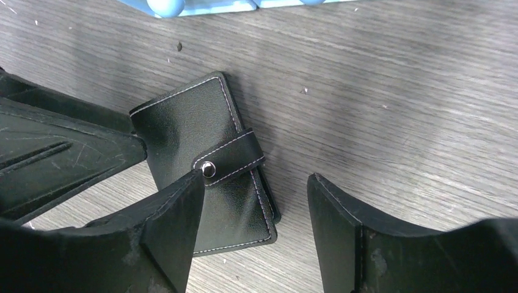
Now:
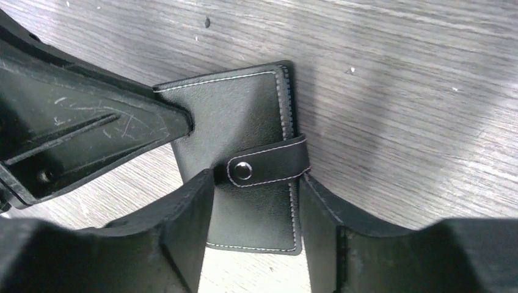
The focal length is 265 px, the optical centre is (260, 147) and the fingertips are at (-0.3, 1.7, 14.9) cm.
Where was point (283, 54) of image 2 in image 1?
[247, 76]
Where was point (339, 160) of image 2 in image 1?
[297, 168]
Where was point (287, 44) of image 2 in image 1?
[251, 68]
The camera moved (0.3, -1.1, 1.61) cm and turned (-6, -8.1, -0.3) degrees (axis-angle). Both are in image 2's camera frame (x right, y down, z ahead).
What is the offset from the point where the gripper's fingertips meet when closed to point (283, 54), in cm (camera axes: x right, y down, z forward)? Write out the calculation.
In image 1: (247, 76)
Lens distortion: small
Without the rotation = (247, 76) rotated by (6, 8.1, 0.3) degrees = (285, 45)
Shift in y = 45 − 54 = -9 px, too small to triangulate
Estimated depth ≈ 14.3 cm
Right of the camera = (x − centre x) × depth ÷ focal length = (283 − 260) × 14.3 ÷ 265 = 1.2 cm
Down from the camera = (y − centre y) × depth ÷ focal length = (54 − 147) × 14.3 ÷ 265 = -5.0 cm
Offset = (right, down, depth) − fingertips = (1.2, -5.0, 14.3) − (-0.3, 1.7, 14.9) = (1.5, -6.7, -0.6) cm
Between the fingers? no
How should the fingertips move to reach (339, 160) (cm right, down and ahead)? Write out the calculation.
In image 1: (297, 168)
Lens distortion: small
Without the rotation = (297, 168) rotated by (6, 8.1, 0.3) degrees = (336, 141)
Shift in y = 141 − 160 = -19 px
Pixels from centre = 141 − 147 = -6 px
Depth = (focal length × move down − pixels from centre × move ahead) ÷ shift = (265 × (-1.1) − (-6) × 1.61) ÷ (-19) = (-291.5 − (-9.66)) ÷ (-19) = -281.84 ÷ (-19) = 14.8 cm
Right of the camera = (x − centre x) × depth ÷ focal length = (339 − 260) × 14.8 ÷ 265 = 4.4 cm
Down from the camera = (y − centre y) × depth ÷ focal length = (160 − 147) × 14.8 ÷ 265 = 0.7 cm
Offset = (right, down, depth) − fingertips = (4.4, 0.7, 14.8) − (-0.3, 1.7, 14.9) = (4.7, -1.0, -0.1) cm
Between the fingers? maybe
